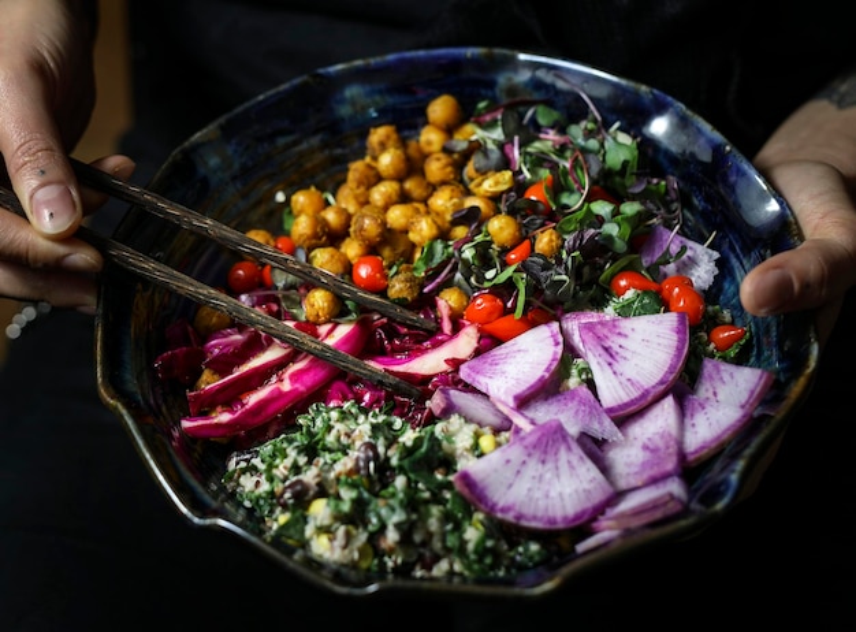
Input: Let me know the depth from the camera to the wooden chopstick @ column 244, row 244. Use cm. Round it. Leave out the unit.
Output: 41
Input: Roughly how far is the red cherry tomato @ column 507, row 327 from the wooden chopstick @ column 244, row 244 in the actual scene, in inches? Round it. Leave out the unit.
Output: 4
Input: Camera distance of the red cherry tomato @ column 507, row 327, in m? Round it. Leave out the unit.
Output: 0.41
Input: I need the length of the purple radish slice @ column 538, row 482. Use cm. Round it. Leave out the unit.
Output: 5
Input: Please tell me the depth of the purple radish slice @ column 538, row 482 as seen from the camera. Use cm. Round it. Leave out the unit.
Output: 36
